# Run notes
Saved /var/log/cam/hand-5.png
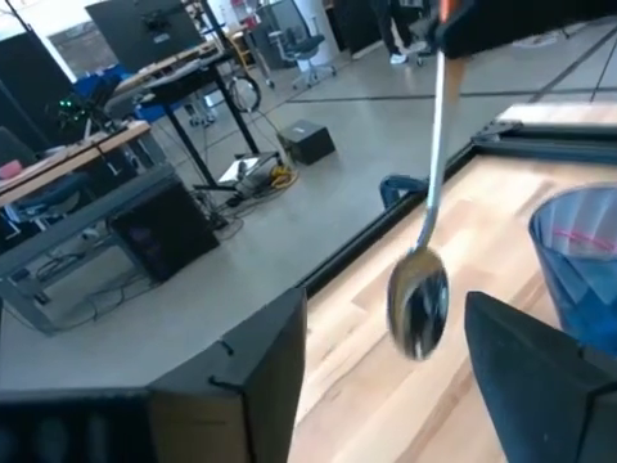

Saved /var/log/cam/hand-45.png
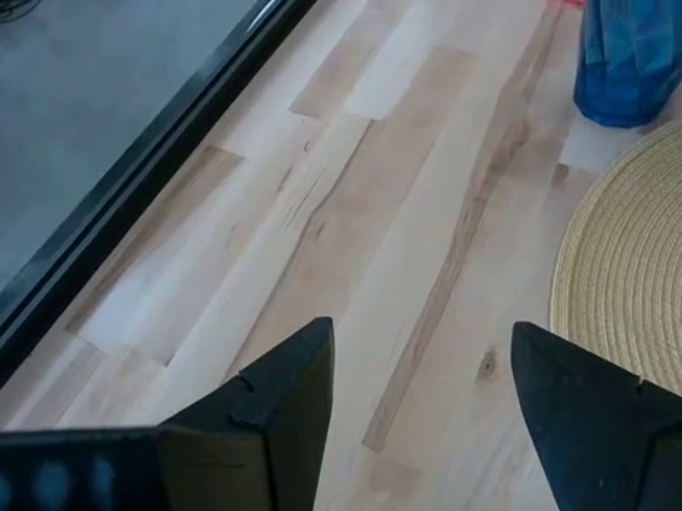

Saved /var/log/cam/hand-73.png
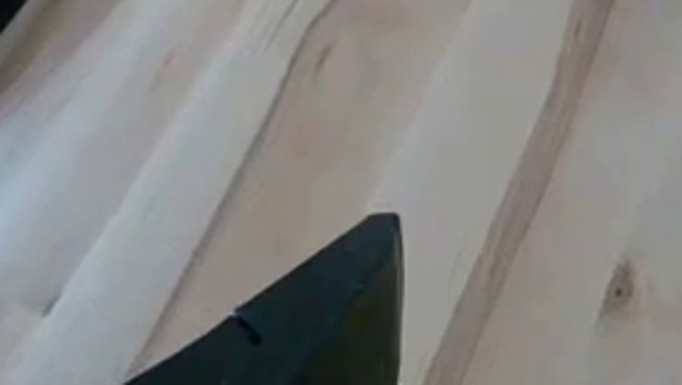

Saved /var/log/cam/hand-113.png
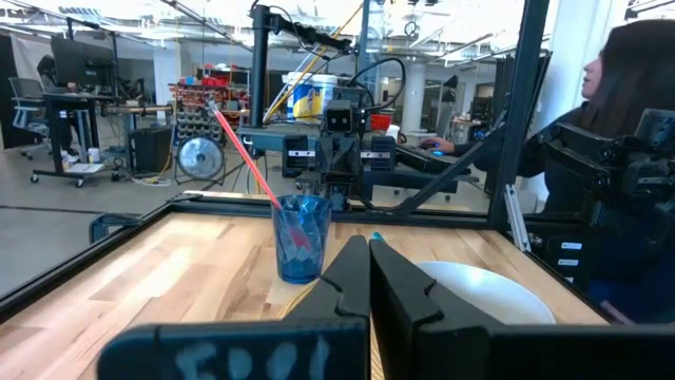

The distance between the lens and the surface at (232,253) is 1.6 ft.
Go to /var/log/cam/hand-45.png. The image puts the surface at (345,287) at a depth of 1.0 ft.
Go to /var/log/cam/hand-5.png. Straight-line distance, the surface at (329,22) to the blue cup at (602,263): 18.7 ft.
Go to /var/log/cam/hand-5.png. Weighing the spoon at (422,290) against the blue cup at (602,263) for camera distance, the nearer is the spoon.
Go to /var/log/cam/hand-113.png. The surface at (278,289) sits 1.3 ft from the camera.
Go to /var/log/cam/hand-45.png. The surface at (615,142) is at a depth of 1.0 ft.
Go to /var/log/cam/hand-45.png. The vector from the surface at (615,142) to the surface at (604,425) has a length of 1.0 ft.
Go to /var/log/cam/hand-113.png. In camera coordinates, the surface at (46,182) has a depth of 10.2 ft.
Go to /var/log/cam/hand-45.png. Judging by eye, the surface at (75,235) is 1.1 ft from the camera.
